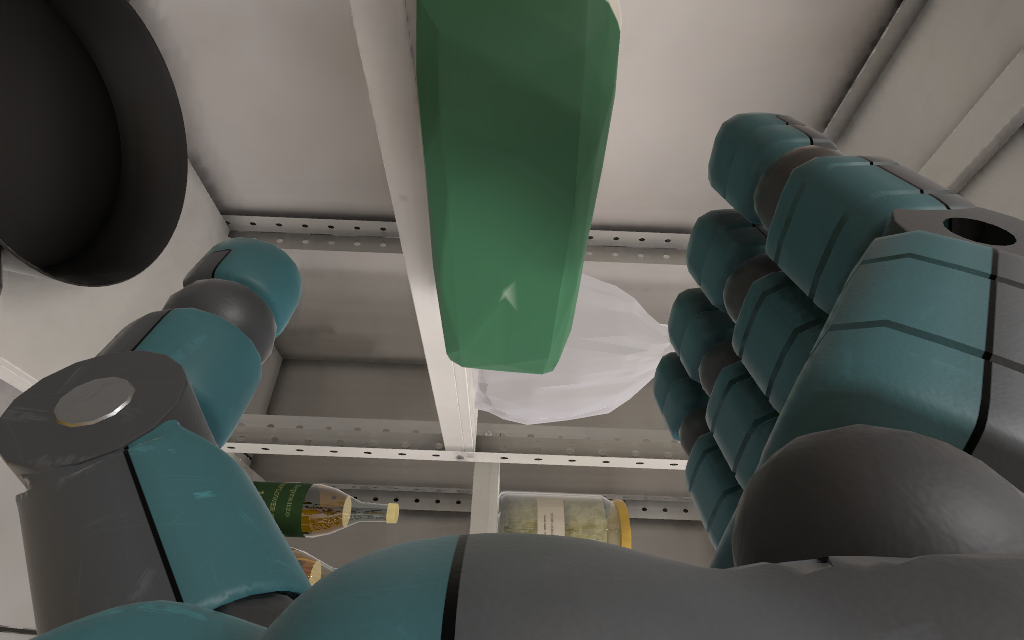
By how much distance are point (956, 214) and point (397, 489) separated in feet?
3.456

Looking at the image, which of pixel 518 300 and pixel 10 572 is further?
pixel 10 572

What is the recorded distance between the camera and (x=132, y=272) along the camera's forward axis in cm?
53.5

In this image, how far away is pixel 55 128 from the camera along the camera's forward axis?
511mm

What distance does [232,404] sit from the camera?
0.125m

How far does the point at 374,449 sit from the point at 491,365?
0.384 metres

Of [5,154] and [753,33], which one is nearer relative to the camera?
[5,154]

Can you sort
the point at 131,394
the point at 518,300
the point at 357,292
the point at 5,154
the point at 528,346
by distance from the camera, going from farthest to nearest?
the point at 357,292 → the point at 5,154 → the point at 528,346 → the point at 518,300 → the point at 131,394

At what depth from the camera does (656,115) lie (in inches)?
26.48

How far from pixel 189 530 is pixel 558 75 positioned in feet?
0.499

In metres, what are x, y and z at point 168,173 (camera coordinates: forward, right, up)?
(0.607, -0.390, 0.166)

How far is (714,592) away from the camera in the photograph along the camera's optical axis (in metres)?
0.037

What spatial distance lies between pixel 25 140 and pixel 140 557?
0.589m

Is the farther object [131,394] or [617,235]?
[617,235]

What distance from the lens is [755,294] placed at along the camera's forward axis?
0.129 m

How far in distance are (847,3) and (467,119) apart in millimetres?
591

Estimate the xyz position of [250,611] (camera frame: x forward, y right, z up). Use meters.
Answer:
(0.075, -0.037, -0.041)

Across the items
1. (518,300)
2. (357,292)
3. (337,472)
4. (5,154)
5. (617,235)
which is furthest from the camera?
(337,472)

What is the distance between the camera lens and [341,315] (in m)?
1.071

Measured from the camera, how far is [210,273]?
14.7 centimetres

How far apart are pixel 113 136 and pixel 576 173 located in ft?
2.055

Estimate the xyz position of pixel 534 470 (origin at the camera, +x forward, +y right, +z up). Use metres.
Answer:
(1.100, 0.046, -0.309)

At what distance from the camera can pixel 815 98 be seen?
64.7 centimetres
